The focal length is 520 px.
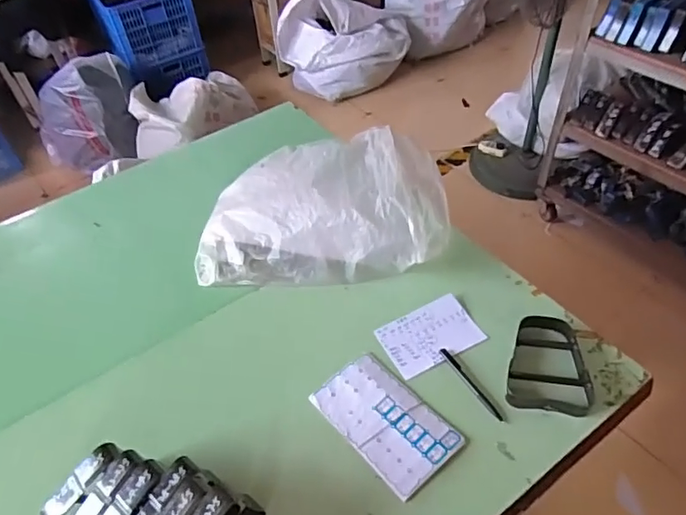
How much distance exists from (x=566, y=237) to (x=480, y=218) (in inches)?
12.98

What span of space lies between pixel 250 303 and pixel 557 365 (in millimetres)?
525

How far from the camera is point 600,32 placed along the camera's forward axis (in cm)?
142.9

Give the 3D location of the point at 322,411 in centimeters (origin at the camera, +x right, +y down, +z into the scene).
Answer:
(-3.1, 22.7, 77.1)

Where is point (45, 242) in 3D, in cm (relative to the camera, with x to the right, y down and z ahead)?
(-66.4, -3.3, 115.8)

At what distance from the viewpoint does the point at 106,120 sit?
7.143ft

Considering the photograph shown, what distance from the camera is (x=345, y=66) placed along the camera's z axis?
2477 mm

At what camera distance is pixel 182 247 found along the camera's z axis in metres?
1.35

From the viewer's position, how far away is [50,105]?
2159mm

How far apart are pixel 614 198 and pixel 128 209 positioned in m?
1.54

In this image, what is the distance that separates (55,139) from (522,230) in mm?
1982

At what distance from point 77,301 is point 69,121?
126.2 cm

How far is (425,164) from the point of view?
3.325 feet

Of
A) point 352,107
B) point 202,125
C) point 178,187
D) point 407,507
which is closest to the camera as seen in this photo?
point 407,507

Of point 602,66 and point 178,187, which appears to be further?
point 602,66

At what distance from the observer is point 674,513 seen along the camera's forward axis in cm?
134.1

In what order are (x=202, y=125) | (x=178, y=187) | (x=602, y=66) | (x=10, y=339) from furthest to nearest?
1. (x=202, y=125)
2. (x=602, y=66)
3. (x=178, y=187)
4. (x=10, y=339)

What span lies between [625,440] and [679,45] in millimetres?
1055

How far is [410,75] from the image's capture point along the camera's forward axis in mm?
2683

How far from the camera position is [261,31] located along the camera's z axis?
8.881 ft

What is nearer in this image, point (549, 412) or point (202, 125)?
point (549, 412)

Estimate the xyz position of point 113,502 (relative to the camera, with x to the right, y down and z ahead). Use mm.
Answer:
(-277, 294, 627)

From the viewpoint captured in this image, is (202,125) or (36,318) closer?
(36,318)
